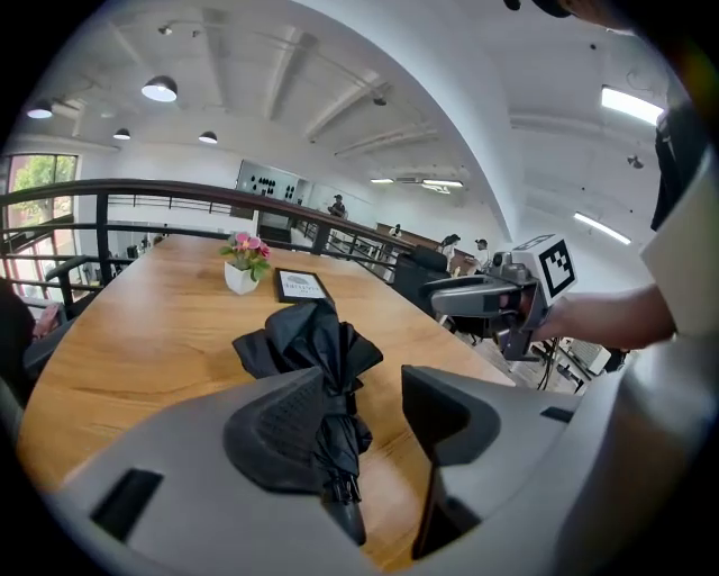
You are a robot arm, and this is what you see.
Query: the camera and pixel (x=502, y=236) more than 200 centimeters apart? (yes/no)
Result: yes
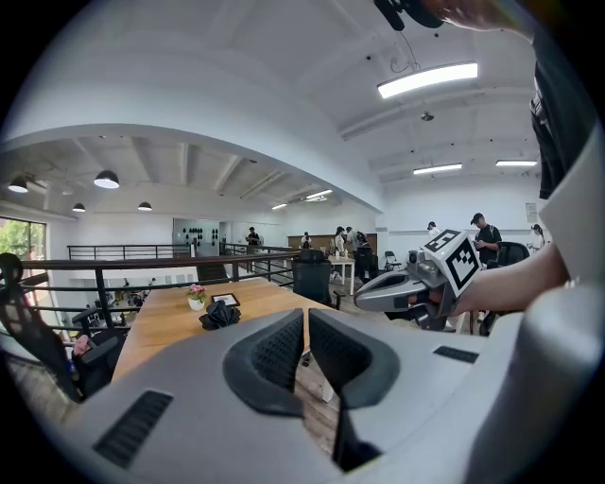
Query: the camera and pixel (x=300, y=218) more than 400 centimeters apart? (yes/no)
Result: yes
